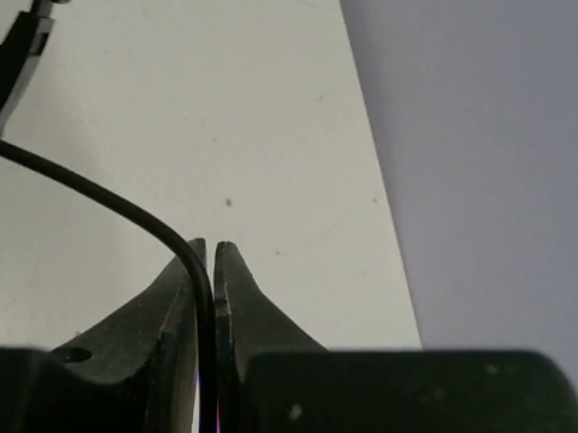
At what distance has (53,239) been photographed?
1.232ft

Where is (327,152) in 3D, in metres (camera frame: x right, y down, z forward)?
(0.038, -0.066, 0.576)

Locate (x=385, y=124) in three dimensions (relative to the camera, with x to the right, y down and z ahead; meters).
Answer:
(0.105, -0.102, 0.620)

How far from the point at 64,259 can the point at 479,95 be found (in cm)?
40.0

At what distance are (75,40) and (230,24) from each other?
0.495 ft

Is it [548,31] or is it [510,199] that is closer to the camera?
[548,31]

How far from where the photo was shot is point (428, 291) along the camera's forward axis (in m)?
0.66

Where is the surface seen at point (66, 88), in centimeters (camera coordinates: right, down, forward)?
(-16.0, -9.1, 38.1)

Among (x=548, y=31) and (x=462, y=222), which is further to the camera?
(x=462, y=222)

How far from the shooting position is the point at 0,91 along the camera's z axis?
0.18 meters

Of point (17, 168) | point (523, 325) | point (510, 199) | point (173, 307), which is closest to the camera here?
point (173, 307)

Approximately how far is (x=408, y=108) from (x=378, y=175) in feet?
0.27

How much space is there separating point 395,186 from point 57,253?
0.39 meters

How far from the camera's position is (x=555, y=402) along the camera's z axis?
0.04 metres

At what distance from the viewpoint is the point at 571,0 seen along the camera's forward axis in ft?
1.51

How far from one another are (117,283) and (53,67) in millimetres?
164

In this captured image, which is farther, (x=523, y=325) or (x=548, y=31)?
(x=523, y=325)

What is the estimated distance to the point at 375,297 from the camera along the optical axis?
62.8cm

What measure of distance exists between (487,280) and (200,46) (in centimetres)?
37.9

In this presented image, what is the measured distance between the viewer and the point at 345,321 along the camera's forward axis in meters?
0.59

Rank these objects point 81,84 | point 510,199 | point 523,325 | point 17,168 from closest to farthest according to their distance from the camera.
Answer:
point 17,168, point 81,84, point 510,199, point 523,325

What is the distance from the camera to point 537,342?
594mm

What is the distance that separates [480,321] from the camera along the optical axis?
629 millimetres
